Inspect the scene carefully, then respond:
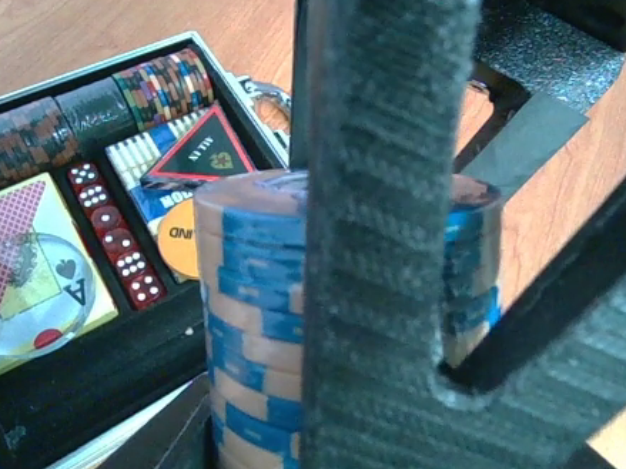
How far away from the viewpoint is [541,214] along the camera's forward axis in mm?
367

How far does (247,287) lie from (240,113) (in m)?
0.286

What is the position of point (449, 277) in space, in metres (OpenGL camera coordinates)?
(0.015, -0.005, -0.063)

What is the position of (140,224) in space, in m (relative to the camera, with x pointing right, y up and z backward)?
(-0.094, 0.006, -0.313)

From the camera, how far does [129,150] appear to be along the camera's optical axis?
12.77 inches

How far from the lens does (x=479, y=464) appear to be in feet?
0.160

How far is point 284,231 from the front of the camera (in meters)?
0.058

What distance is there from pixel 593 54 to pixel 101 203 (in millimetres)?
276

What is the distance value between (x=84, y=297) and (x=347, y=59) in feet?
0.893

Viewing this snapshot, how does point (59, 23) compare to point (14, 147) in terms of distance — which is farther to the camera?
point (59, 23)

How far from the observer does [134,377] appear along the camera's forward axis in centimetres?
29.3

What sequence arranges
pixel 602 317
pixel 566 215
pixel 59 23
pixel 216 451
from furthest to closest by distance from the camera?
pixel 59 23, pixel 566 215, pixel 216 451, pixel 602 317

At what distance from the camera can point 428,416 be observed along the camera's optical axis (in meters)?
0.047

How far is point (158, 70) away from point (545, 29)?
0.901ft

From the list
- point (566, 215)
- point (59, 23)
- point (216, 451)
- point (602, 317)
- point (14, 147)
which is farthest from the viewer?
point (59, 23)

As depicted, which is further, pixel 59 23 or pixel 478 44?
pixel 59 23

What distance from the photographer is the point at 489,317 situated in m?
0.069

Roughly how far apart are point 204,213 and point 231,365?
18mm

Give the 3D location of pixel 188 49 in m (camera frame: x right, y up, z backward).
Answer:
(-0.078, 0.117, -0.352)

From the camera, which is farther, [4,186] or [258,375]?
[4,186]

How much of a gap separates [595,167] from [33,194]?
36.4 centimetres

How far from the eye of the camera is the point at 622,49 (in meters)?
0.102

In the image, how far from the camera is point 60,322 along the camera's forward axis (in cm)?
27.6
